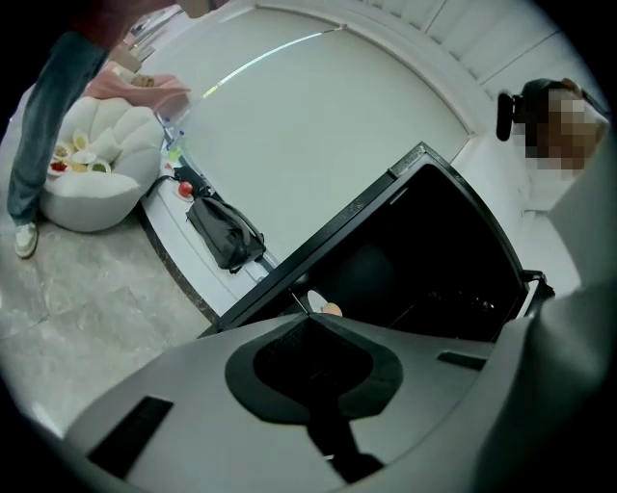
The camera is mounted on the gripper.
### What depth would a depth sensor at the camera report for the point at x=311, y=174? In centimeters, please. Leave out the unit.
80.7

### The point at x=356, y=116 is how far from the camera? In centimeters, please. Leave out the unit.
74.5

### Please tell me whether the point at x=283, y=184 or the point at x=197, y=267 is farther from the camera.
point at x=283, y=184

### At what distance from the camera does the point at x=270, y=130 appear? In centimeters, please. Leave out the unit.
77.7

### Between the point at x=283, y=184 and the point at x=356, y=116, how far is it? In centimeters, please. Leave out the unit.
66.9

### How far from the camera would you say the point at x=271, y=171 is? In centimeters, please. Leave out the unit.
81.2

### Under 200 centimetres from the camera, the point at x=356, y=116? Answer yes or no.
yes

